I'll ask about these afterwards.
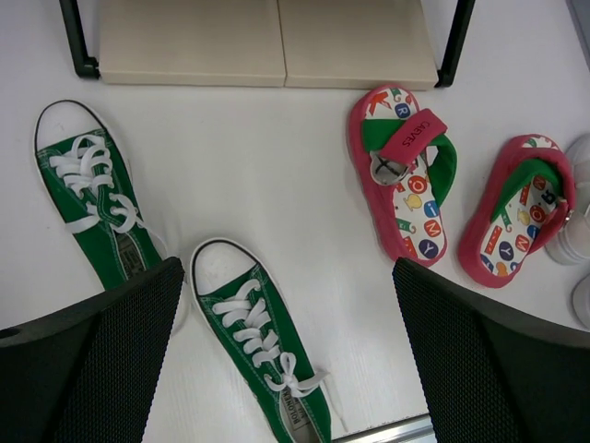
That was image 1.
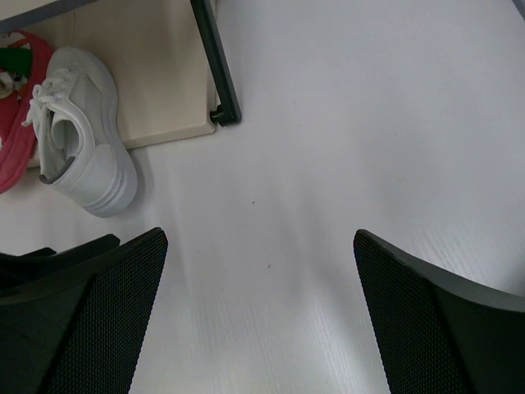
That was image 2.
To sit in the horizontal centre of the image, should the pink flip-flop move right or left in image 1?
Left.

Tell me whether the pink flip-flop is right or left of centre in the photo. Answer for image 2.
Left.

